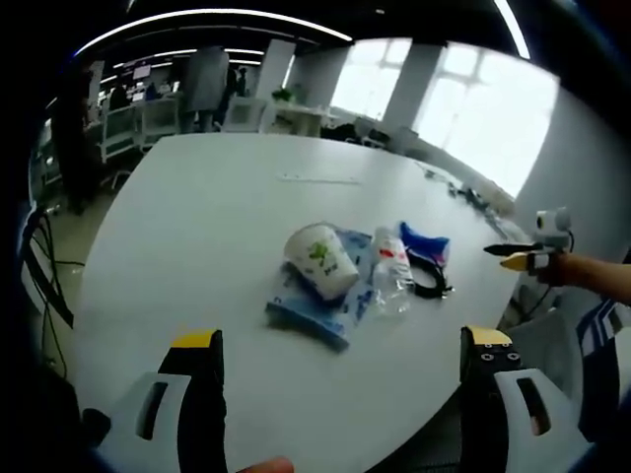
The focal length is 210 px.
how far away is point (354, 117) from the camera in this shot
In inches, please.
133.2 inches

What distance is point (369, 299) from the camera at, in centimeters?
28.8 centimeters

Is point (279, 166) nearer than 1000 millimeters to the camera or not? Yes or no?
Yes

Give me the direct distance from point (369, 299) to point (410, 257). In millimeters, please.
164 millimeters

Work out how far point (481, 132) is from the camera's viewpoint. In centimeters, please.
179.1 centimeters

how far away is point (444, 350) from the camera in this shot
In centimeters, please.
25.1 centimeters

